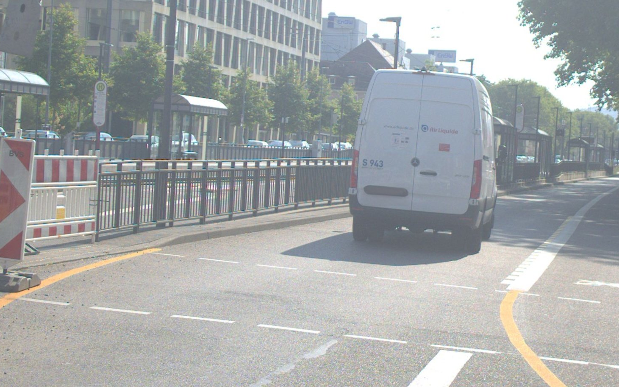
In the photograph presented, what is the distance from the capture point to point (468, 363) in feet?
33.9

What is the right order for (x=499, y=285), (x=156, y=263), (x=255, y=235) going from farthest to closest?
(x=255, y=235) > (x=499, y=285) > (x=156, y=263)

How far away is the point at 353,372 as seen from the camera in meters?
9.66

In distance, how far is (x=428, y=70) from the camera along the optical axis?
2092 centimetres

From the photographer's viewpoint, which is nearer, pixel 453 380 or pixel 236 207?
pixel 453 380

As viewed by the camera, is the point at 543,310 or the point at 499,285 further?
the point at 499,285

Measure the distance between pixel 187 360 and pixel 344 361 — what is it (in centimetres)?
118

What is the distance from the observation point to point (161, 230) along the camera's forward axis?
19277 mm

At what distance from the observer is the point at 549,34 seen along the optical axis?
51564 millimetres

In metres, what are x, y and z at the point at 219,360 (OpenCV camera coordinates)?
(-0.59, 1.10, 9.59)

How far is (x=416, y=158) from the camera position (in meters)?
20.8

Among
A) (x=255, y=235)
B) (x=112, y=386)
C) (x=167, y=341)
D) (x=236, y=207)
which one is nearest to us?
(x=112, y=386)

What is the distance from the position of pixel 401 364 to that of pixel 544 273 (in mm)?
9253

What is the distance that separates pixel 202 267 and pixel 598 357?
5460 millimetres

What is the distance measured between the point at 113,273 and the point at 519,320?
4.00 m

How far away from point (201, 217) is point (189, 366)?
1175cm

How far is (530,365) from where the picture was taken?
10.6 meters

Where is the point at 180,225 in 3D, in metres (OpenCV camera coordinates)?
(-1.81, 0.45, 20.31)

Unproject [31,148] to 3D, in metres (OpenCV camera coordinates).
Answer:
(-2.37, -0.39, 12.40)

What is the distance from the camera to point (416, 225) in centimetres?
2198

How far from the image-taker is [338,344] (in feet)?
35.3

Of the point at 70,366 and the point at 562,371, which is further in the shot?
the point at 562,371

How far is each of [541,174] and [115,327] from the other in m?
64.9
